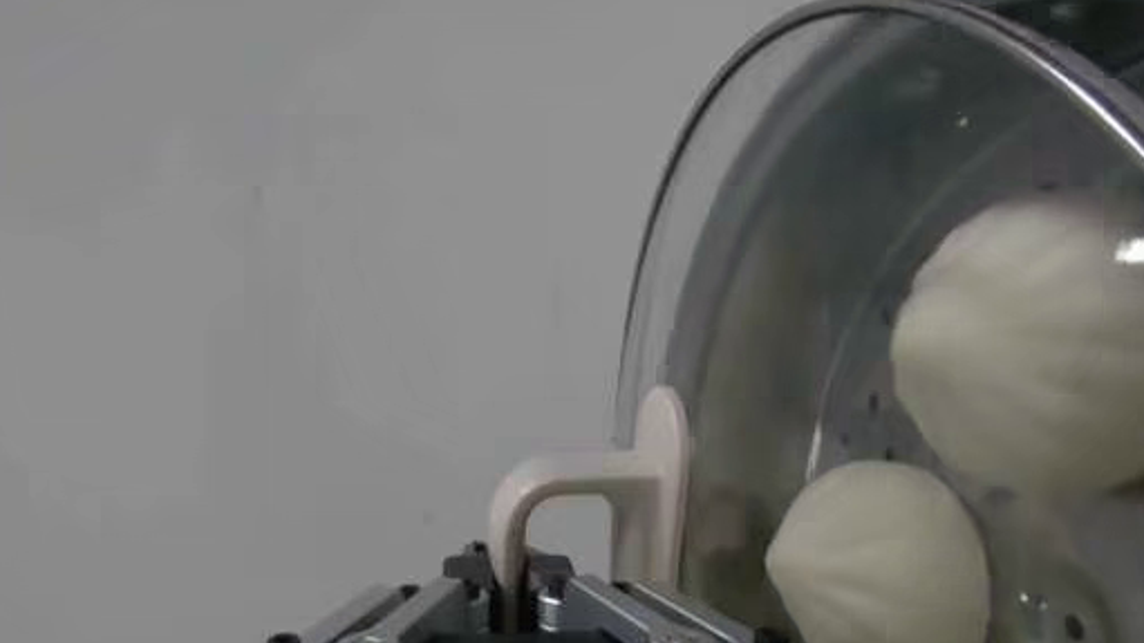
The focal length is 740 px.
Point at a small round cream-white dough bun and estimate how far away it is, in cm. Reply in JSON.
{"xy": [878, 576], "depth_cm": 22.4}
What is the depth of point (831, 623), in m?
0.238
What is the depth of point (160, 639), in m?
0.541
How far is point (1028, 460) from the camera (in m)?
0.173
